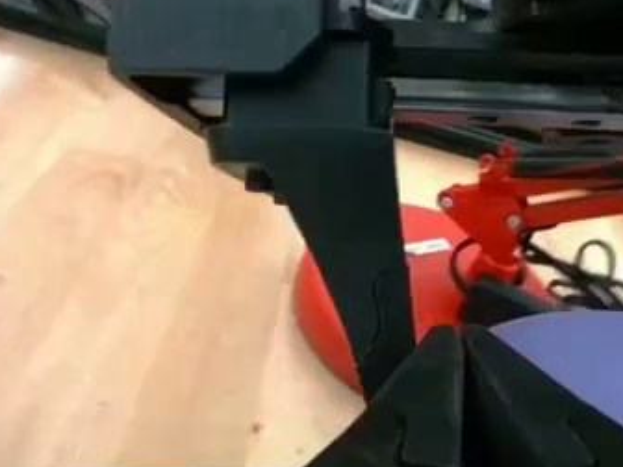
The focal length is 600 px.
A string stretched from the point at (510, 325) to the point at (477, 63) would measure 5.1 cm.
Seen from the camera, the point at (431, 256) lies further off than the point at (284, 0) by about 23.5 cm.
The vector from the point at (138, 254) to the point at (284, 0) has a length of 24.6 cm.
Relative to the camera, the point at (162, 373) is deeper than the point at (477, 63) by 16.1 cm.
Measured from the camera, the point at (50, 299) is 28.2 cm away.
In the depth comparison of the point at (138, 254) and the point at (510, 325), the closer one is the point at (510, 325).
